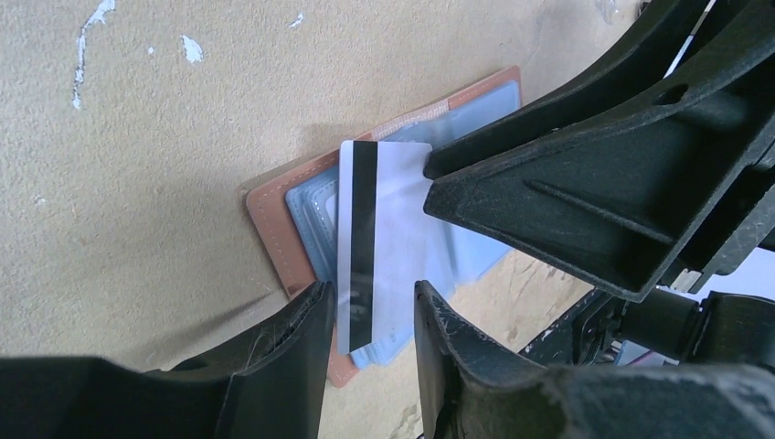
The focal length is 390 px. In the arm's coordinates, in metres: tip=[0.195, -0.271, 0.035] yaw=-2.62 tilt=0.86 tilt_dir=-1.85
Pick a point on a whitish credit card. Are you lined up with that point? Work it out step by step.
Whitish credit card: pixel (393, 228)
Where the gripper would land if lowered straight down: (348, 276)
Error right in the picture: about 0.023 m
Error up in the picture: about 0.017 m
Picture right, in the arm's axes = (cos(yaw), sin(yaw)) = (cos(-2.62), sin(-2.62)) = (-0.867, -0.498)
Picture up, in the arm's axes = (-sin(yaw), cos(yaw)) = (0.498, -0.867)
Move = error right * picture right + error up * picture up = 0.023 * (-0.867, -0.498) + 0.017 * (0.498, -0.867) = (-0.011, -0.026) m
New position = tip + move = (0.195, -0.271) + (-0.011, -0.026) = (0.184, -0.297) m
Length of the move = sqrt((-0.011)^2 + (-0.026)^2) = 0.028 m
Lined up (within 0.02 m)? 0.028 >= 0.02, so no
